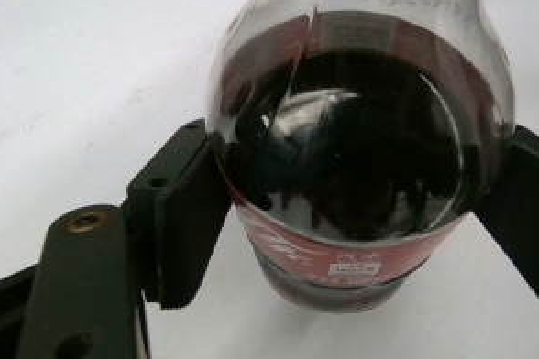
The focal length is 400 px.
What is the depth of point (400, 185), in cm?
7.0
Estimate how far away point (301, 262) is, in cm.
8.6
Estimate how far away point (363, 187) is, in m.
0.07
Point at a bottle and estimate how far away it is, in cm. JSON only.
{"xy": [360, 97], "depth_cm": 6.6}
